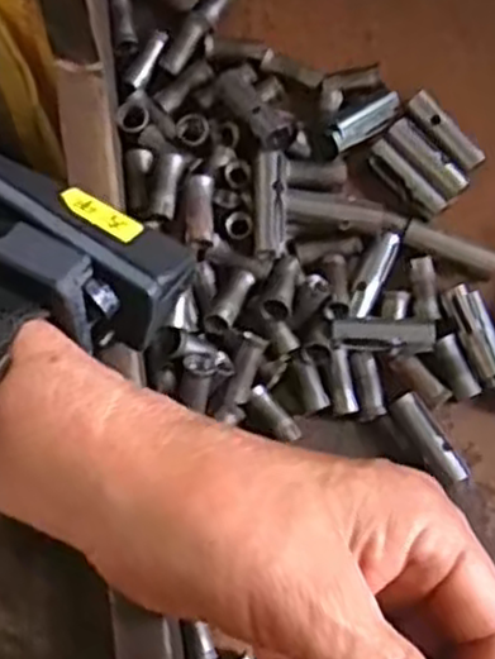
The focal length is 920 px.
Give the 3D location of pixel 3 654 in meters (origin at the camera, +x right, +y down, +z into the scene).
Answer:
(-0.087, 0.116, 0.323)

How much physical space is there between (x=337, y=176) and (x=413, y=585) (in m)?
0.16

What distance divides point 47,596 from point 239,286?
0.433ft

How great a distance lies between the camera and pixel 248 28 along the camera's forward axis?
373 millimetres

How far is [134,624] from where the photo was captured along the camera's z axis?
0.893 ft

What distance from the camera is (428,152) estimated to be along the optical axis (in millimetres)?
355

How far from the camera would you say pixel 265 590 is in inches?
8.30

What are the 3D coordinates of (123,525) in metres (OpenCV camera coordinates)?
(-0.030, 0.048, 0.223)

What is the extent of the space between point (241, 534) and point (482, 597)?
2.77 inches

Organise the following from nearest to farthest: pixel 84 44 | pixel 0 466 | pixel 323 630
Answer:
pixel 323 630, pixel 0 466, pixel 84 44

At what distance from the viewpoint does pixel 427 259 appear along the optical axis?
34.4 cm

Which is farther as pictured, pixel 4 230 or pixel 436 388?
pixel 436 388

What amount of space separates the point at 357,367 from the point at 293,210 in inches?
2.48

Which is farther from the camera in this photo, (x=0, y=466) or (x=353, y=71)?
(x=353, y=71)

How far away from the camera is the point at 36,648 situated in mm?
324

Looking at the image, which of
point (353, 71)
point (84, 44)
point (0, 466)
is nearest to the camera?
point (0, 466)

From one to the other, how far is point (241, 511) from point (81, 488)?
0.04 m

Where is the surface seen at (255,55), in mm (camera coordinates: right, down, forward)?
(3, -108, 369)

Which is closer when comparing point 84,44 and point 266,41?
point 84,44

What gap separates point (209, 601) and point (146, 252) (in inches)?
4.07

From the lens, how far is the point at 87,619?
0.33 meters

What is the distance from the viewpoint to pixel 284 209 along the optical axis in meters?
0.34

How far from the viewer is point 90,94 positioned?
313 mm
